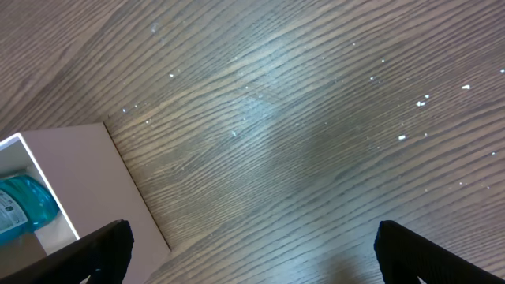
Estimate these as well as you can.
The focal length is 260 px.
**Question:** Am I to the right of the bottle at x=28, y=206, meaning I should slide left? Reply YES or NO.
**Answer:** YES

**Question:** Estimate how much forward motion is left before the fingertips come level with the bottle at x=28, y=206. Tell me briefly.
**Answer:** Around 18.0 cm forward.

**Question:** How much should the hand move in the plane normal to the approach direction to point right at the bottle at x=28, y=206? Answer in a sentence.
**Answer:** Go 27.7 cm left and 13.4 cm down.

